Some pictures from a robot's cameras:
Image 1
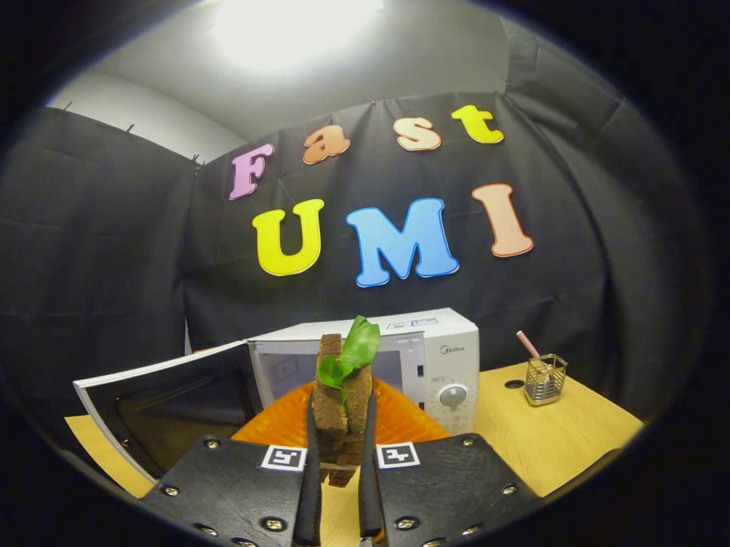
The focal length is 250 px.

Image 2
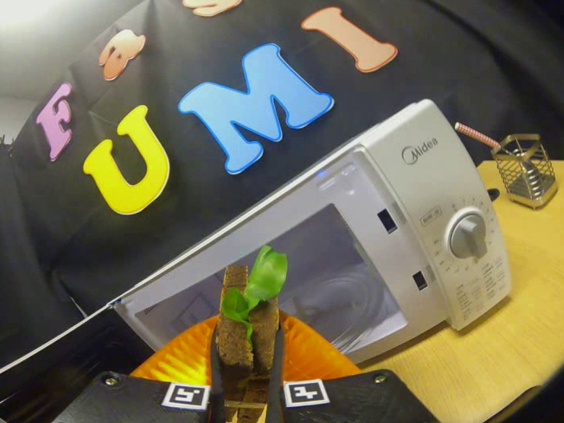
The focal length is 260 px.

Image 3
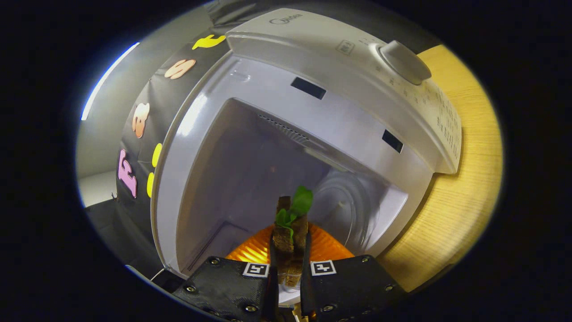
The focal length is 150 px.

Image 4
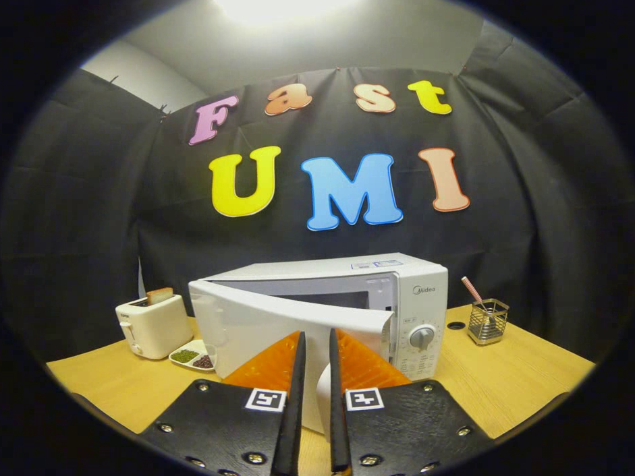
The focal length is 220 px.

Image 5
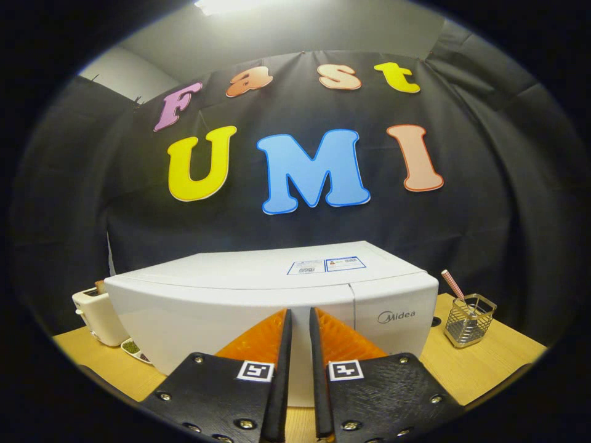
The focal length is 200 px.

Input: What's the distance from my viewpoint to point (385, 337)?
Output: ~125 millimeters
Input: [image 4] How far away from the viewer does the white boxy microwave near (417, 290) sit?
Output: ~260 millimeters
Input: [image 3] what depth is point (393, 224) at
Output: ~103 millimeters
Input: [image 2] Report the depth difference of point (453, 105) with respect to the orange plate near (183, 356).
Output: ~430 millimeters
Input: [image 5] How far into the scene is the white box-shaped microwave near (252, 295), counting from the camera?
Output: ~154 millimeters
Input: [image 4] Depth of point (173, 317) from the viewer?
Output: ~462 millimeters
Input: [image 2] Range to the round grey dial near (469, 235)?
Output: ~163 millimeters
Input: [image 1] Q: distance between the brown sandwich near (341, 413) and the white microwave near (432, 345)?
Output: ~229 millimeters
